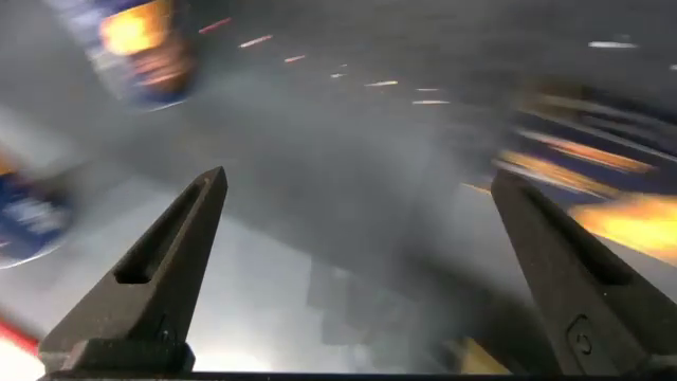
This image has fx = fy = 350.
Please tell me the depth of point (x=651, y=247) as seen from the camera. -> 25.5 centimetres
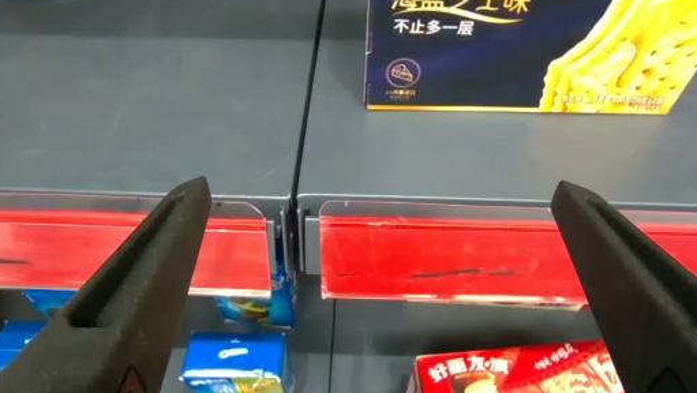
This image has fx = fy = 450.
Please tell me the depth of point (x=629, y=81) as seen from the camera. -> 22.7 centimetres
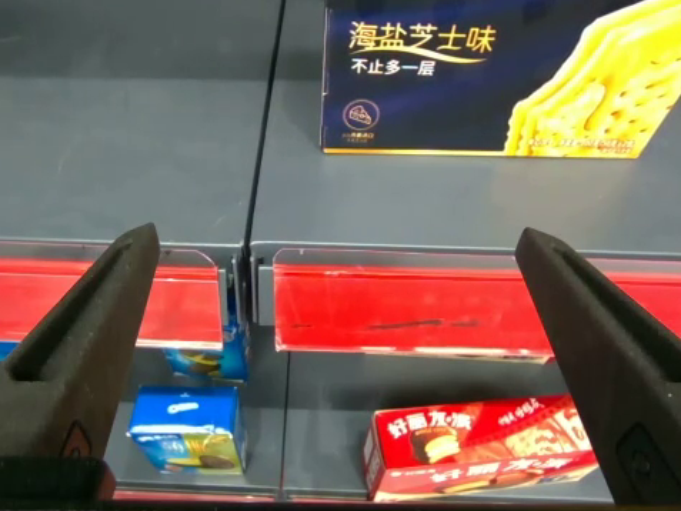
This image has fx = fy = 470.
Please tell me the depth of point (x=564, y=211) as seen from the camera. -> 22.7 centimetres
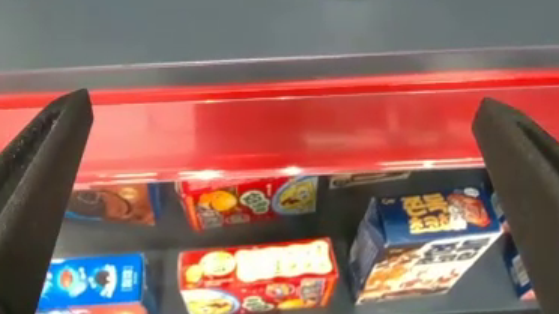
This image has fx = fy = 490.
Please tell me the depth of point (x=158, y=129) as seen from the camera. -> 19.5 centimetres
